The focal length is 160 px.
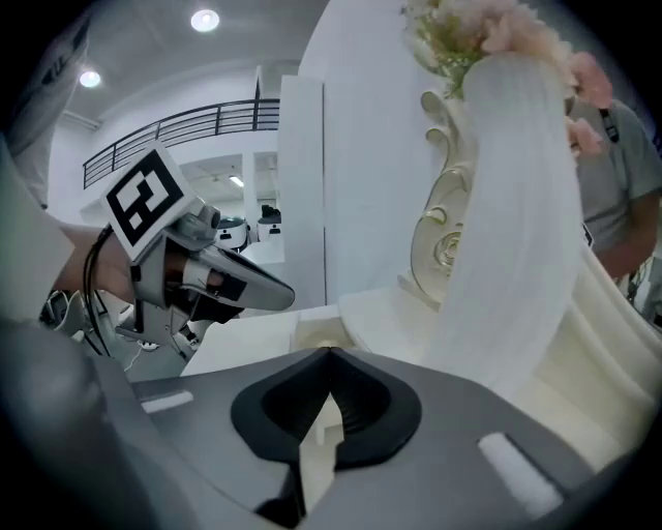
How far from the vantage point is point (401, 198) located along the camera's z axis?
0.300m

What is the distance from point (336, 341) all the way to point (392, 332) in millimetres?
105

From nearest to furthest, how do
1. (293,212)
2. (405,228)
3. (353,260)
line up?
1. (405,228)
2. (353,260)
3. (293,212)

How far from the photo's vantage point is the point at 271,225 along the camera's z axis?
2272 millimetres

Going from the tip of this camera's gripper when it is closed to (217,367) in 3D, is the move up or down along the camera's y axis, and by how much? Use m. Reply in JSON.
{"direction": "down", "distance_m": 0.122}

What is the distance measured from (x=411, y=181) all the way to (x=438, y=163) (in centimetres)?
6.9

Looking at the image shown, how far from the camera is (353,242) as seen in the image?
0.556m

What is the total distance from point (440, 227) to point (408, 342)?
0.155m

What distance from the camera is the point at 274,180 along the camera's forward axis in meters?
3.357

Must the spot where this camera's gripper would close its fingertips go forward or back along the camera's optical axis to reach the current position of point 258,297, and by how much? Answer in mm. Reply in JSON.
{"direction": "forward", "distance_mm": 25}

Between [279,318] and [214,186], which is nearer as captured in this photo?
[279,318]

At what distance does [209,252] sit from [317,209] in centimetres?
82.7

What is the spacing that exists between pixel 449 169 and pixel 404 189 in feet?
0.475

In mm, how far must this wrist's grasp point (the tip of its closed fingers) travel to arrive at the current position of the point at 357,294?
173

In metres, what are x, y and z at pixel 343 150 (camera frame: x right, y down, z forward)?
(0.054, -0.473, 0.546)

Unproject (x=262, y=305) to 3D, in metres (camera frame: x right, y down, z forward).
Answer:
(-0.064, 0.036, 0.137)

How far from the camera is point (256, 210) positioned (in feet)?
9.206

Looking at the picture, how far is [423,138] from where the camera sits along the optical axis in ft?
0.699

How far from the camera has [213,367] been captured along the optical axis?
8.09 inches

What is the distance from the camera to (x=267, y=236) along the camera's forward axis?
2.346 metres

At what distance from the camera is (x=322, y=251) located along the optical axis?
3.111ft

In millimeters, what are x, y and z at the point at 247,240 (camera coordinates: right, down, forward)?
(-1376, -438, 2393)

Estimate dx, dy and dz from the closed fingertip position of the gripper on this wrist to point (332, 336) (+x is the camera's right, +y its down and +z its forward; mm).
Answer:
(10, 64, 141)

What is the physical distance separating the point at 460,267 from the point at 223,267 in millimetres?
175

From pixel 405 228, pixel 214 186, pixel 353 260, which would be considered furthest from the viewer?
pixel 214 186

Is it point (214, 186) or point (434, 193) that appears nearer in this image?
point (434, 193)

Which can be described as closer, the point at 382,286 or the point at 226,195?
the point at 382,286
